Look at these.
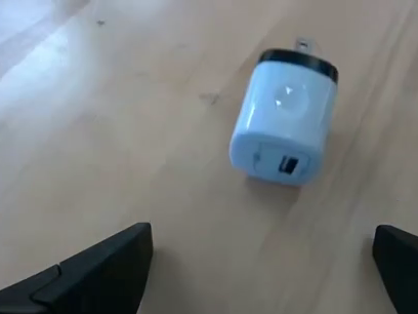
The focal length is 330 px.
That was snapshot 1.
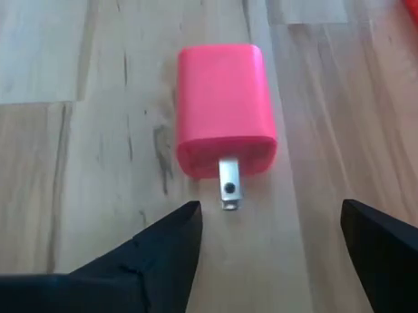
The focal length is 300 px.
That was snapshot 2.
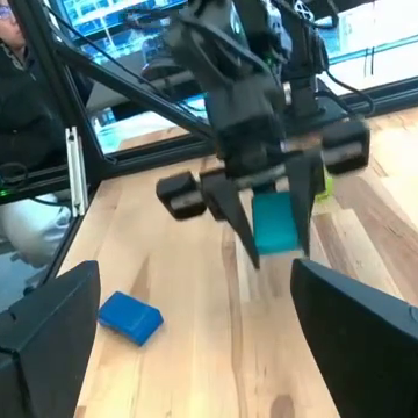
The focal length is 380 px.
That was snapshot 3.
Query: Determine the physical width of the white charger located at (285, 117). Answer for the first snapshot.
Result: 3.0 cm or so.
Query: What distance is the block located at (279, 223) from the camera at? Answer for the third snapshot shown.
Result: That's 30.6 cm.
